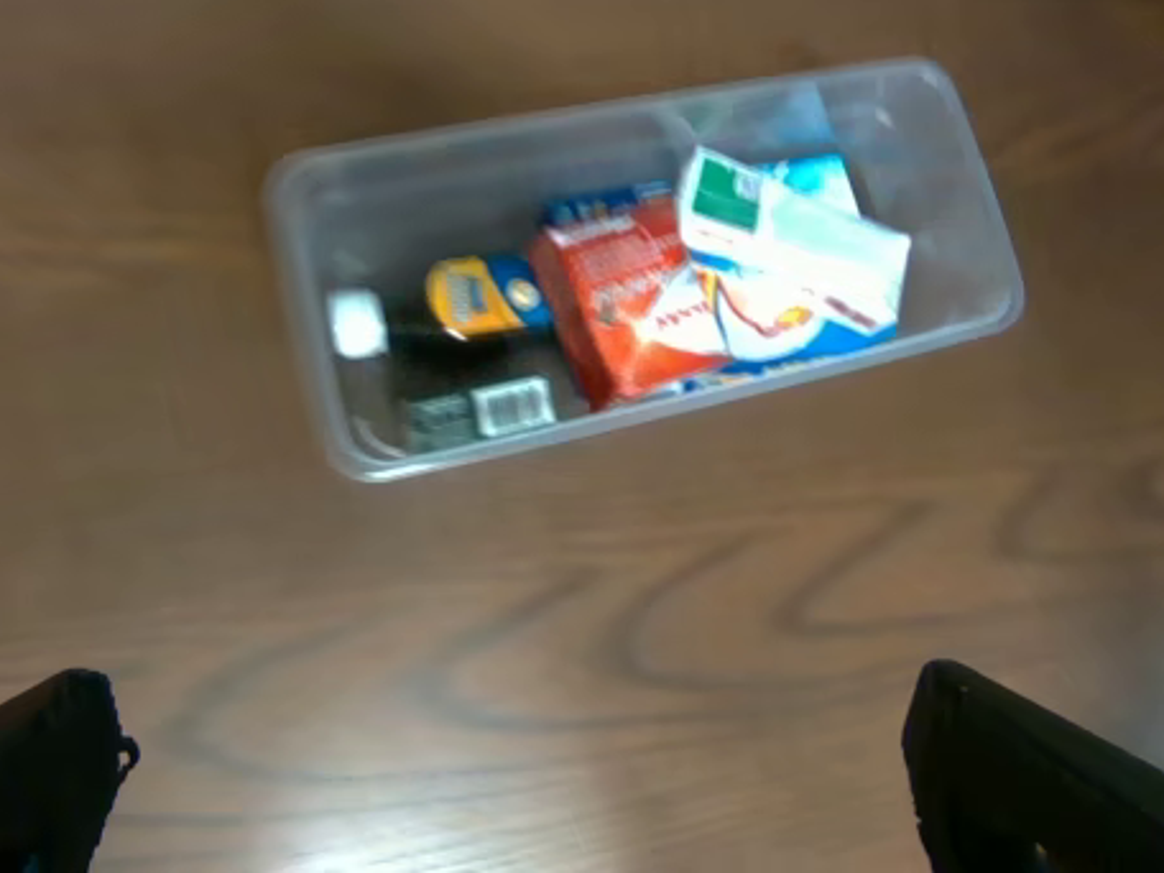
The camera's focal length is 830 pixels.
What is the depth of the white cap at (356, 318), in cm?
39.7
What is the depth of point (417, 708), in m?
0.397
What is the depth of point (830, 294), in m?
0.417
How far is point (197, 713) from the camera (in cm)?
38.0
